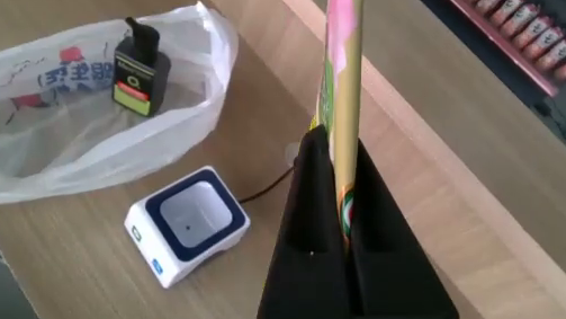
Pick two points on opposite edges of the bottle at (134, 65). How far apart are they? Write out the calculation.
Actual span ~ 6.4 cm
Edges: (115, 61), (167, 73)
Span in pixels = sqrt((167 - 115)**2 + (73 - 61)**2) = 53 px
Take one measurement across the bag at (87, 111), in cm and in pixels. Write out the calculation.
Actual span ~ 20.0 cm
Edges: (71, 29), (102, 187)
Span in pixels = sqrt((102 - 71)**2 + (187 - 29)**2) = 161 px
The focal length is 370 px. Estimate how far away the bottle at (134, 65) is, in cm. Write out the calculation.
Depth = focal length * actual span / span in pixels = 370 * 6.4 / 53 = 44.7 cm
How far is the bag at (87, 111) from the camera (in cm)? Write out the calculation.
Depth = focal length * actual span / span in pixels = 370 * 20.0 / 161 = 46.0 cm
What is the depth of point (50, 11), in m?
0.531
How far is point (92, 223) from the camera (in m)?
0.427
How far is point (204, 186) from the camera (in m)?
0.440
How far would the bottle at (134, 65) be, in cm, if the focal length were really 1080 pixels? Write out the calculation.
Depth = focal length * actual span / span in pixels = 1080 * 6.4 / 53 = 130.4 cm
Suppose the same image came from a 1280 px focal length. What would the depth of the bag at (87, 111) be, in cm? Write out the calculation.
Depth = focal length * actual span / span in pixels = 1280 * 20.0 / 161 = 159.0 cm
